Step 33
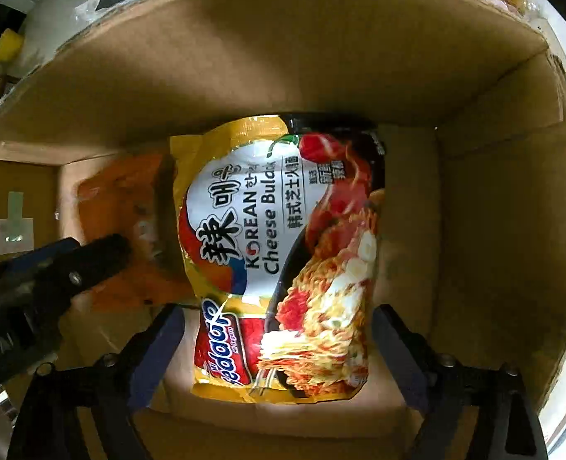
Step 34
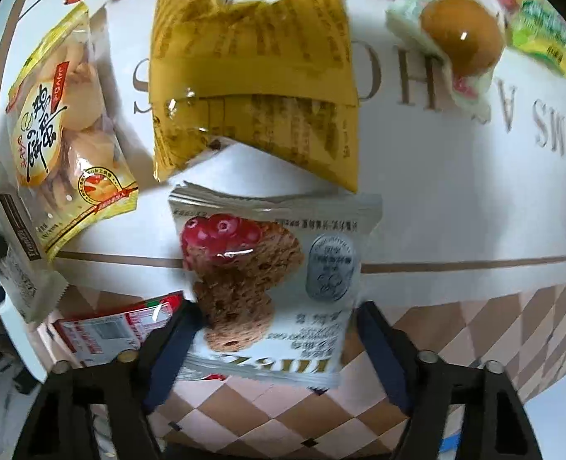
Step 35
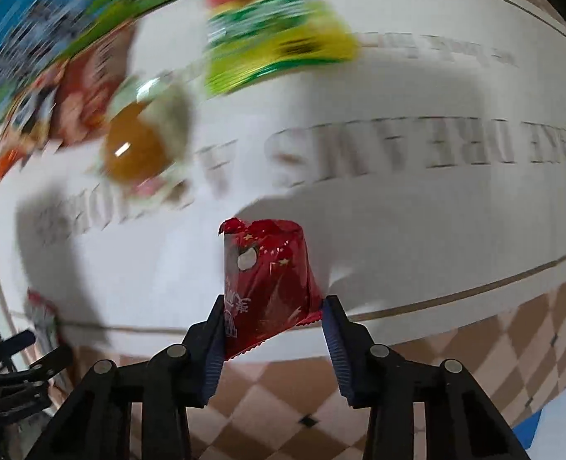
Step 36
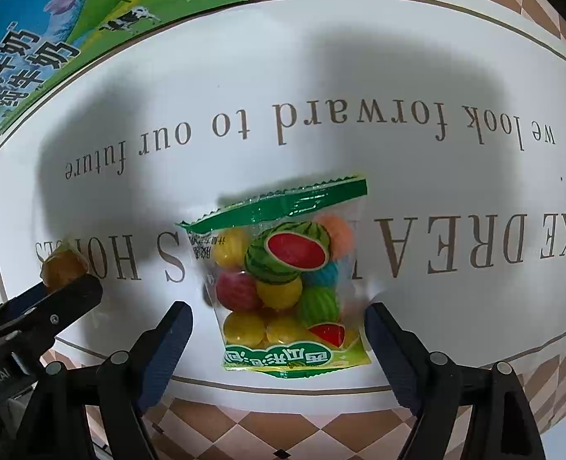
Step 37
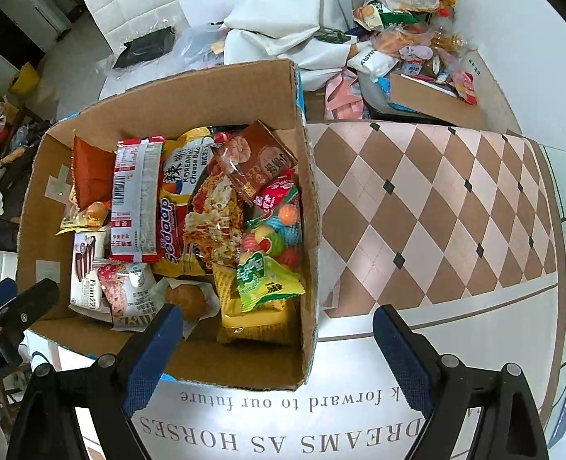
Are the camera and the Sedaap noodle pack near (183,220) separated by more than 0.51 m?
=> No
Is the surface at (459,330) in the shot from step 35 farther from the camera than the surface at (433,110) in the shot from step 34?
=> Yes
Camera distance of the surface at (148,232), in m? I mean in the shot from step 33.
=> Around 0.127 m
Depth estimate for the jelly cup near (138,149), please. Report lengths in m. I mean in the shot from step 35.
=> Around 0.112 m
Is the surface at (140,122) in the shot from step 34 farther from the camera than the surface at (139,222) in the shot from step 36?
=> No
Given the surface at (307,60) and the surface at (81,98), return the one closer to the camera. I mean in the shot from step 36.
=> The surface at (307,60)
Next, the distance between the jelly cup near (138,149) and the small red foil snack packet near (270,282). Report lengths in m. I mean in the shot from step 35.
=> Around 0.093 m
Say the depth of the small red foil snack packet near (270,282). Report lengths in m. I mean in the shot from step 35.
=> Around 0.099 m
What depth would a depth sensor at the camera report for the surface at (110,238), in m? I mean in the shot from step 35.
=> Around 0.133 m
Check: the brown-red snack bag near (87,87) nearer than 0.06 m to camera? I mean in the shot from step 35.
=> No
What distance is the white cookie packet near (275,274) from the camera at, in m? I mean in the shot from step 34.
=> Around 0.103 m
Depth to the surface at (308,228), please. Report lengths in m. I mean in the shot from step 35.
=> Around 0.121 m
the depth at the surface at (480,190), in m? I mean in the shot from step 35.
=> Around 0.108 m
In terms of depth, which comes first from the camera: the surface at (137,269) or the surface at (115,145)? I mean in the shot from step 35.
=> The surface at (115,145)
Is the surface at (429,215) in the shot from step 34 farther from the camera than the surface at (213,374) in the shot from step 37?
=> No
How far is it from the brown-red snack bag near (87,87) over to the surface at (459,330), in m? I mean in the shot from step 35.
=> Around 0.290 m
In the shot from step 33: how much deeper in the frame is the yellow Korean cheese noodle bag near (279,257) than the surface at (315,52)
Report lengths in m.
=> Around 0.036 m
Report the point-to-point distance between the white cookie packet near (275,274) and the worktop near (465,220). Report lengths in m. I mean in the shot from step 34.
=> Around 0.099 m
